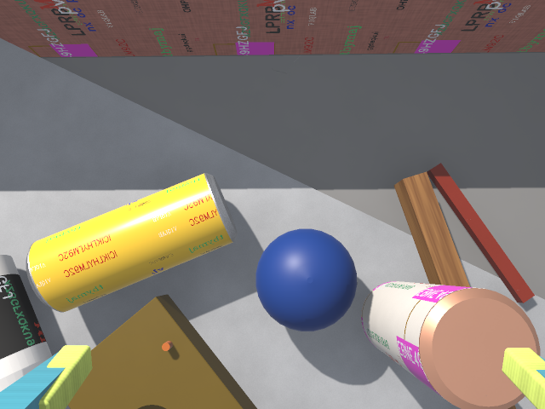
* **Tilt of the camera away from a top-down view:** 9 deg
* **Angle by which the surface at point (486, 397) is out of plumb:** 90 deg
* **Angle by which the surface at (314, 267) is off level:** 12 deg
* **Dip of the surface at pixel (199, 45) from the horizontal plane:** 90 deg
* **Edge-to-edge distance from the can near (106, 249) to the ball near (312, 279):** 2 centimeters
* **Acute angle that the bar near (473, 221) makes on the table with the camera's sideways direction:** 58 deg
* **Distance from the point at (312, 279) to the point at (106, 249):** 13 centimeters
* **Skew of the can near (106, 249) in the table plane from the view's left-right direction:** 23 deg
